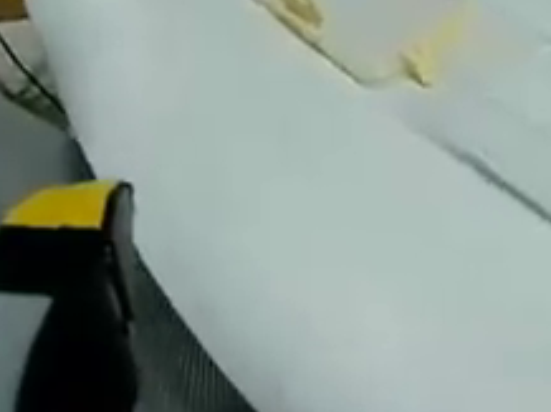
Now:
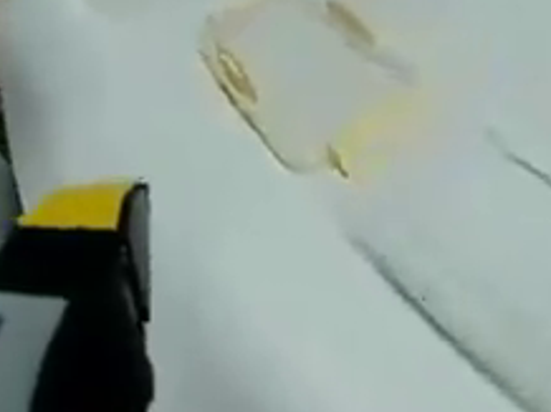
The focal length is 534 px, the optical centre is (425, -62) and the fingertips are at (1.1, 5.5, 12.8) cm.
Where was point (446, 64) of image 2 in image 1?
out of view
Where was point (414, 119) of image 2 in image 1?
[473, 29]
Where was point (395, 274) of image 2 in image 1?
[486, 166]
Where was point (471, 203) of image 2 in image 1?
[545, 95]
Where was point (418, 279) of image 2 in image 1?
[507, 168]
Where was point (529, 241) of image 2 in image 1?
out of view
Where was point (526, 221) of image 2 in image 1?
out of view
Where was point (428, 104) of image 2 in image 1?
[482, 15]
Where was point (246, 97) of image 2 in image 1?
[310, 23]
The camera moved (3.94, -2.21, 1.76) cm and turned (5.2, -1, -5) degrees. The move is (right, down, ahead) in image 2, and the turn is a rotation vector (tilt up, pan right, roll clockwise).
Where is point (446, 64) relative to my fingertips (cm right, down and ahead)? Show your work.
Same point in image 1: out of view, so can't triangulate
Depth by eye ~ 38.5 cm
Right of the camera ~ 1.6 cm
Down from the camera ~ 9.3 cm
From the fingertips = (right, down, depth) - fingertips = (1.6, 9.3, 38.5) - (1.1, 5.5, 12.8) = (0.5, 3.8, 25.7) cm
If I closed now, would that point be between the fingertips? no
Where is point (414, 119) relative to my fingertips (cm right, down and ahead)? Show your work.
Same point in image 1: (473, 29)
Lens distortion: small
Without the rotation = (473, 29) rotated by (-5.2, 1, 5) degrees = (473, 84)
Parallax in x = 473 - 414 = 59 px
Pixels from centre = 473 - 425 = 48 px
Depth = (focal length * move right - pixels from centre * move ahead) / parallax = (534 * 3.94 - 48 * 1.76) / 59 = (2103.96 - 84.48) / 59 = 2019.48 / 59 = 34.2 cm
Right of the camera ~ -0.7 cm
Down from the camera ~ 12.1 cm
From the fingertips = (right, down, depth) - fingertips = (-0.7, 12.1, 34.2) - (1.1, 5.5, 12.8) = (-1.8, 6.6, 21.4) cm
If I closed now, would that point be between the fingertips? no
